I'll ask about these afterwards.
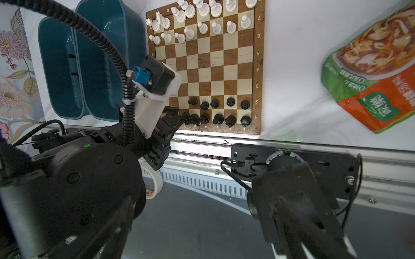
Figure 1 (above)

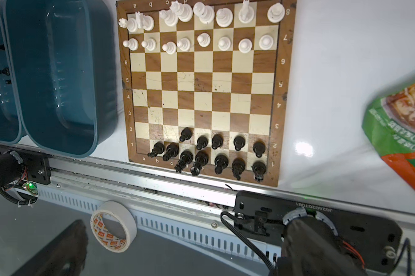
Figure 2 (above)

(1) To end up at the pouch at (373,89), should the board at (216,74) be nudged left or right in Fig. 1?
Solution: right
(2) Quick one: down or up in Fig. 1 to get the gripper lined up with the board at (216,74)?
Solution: up
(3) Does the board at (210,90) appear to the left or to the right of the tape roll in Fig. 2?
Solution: right
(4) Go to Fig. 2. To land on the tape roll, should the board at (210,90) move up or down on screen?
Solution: down
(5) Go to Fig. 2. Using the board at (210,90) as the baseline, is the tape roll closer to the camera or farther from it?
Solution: farther
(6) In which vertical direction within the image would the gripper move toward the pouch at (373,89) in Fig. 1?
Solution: up
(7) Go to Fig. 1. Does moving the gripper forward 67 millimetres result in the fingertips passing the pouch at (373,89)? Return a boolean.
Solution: false
